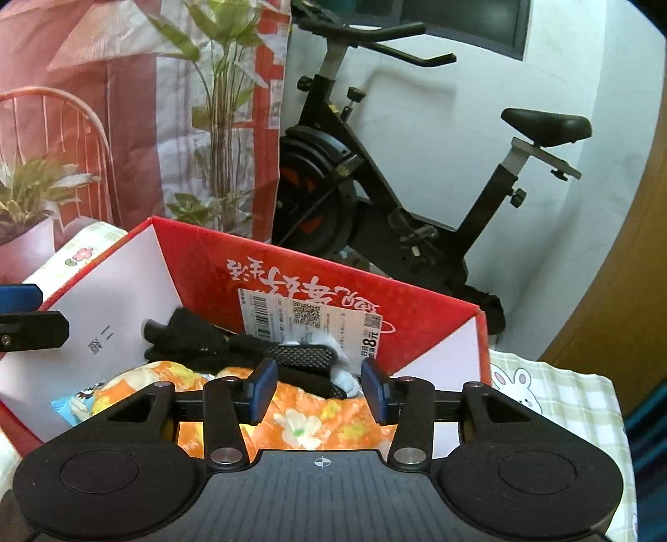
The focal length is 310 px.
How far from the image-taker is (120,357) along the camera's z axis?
9.38 inches

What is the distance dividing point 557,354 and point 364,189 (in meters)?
0.707

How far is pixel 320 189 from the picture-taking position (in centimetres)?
95.8

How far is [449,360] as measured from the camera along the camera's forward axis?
217 millimetres

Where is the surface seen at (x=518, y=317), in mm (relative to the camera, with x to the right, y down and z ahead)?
(717, 95, 951)

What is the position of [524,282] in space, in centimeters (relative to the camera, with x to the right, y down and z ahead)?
(80.0, -3.5, 101.9)

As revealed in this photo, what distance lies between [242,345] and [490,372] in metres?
0.211

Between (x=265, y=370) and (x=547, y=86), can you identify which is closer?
(x=265, y=370)

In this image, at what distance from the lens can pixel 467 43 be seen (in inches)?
27.75

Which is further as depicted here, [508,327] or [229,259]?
[508,327]

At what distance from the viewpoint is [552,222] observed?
853mm

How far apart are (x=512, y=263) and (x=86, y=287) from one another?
1.245m

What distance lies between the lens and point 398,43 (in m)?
0.825

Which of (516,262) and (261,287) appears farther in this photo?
(516,262)

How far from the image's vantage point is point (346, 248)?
3.679ft

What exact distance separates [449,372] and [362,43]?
104.8 centimetres

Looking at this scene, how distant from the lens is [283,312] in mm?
275
